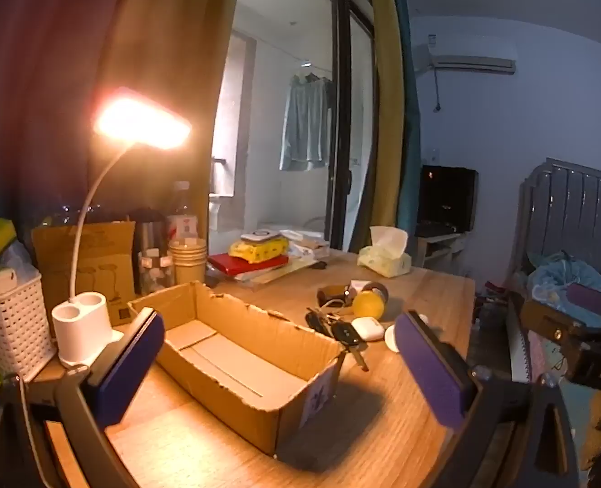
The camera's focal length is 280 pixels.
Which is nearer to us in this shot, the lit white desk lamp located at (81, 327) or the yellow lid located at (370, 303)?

That would be the lit white desk lamp.

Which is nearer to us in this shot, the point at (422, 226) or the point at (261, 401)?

That would be the point at (261, 401).

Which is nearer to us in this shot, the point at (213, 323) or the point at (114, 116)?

That would be the point at (114, 116).

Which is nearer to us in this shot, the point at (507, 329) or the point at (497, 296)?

That would be the point at (507, 329).

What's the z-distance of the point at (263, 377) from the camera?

The depth is 310 mm.

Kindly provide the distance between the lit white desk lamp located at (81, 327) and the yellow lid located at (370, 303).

Around 437 mm.

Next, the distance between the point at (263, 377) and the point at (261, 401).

It comes to 44 mm.

